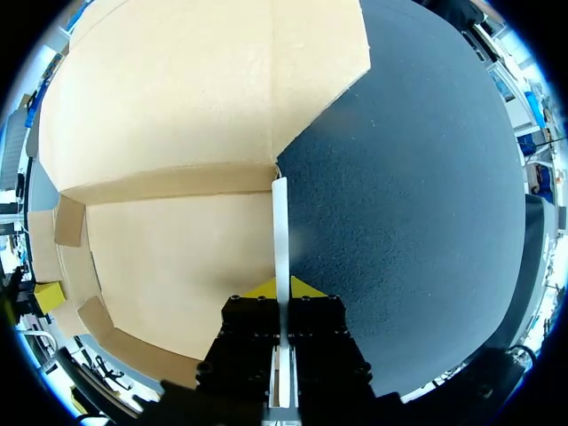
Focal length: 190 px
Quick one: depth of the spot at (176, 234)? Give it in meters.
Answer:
0.108 meters
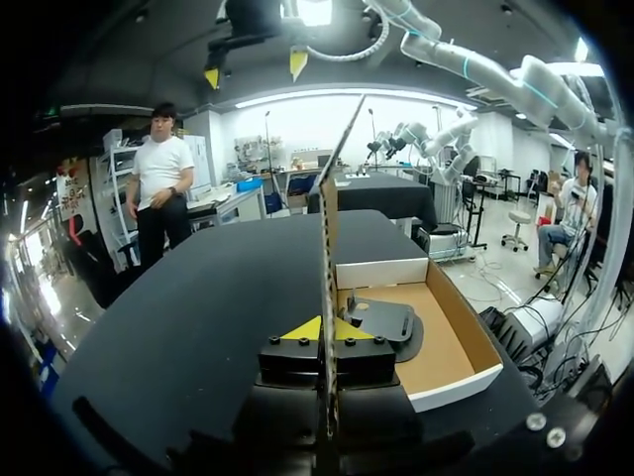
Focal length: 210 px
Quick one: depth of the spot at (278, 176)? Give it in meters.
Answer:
4.171 meters
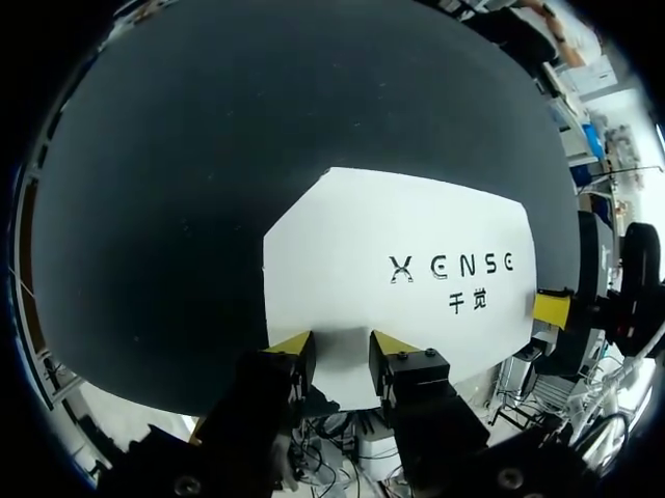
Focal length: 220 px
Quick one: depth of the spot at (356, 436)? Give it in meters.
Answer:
0.751 meters
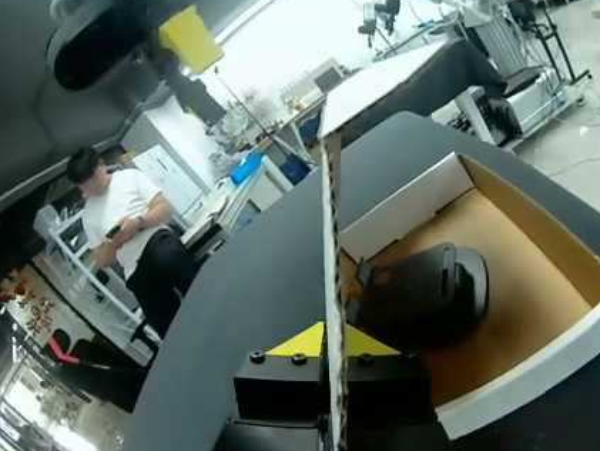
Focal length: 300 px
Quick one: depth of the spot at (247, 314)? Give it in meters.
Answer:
0.406 meters
